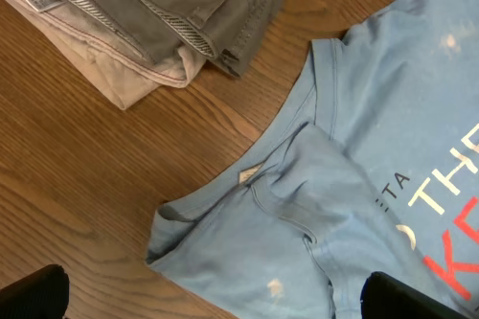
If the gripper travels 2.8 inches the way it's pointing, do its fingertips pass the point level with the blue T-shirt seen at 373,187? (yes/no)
No.

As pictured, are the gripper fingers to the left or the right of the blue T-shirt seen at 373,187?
left

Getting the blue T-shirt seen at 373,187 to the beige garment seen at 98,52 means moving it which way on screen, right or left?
left

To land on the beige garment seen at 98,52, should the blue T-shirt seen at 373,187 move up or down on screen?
up

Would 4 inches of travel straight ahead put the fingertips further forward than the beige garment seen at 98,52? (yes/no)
No.

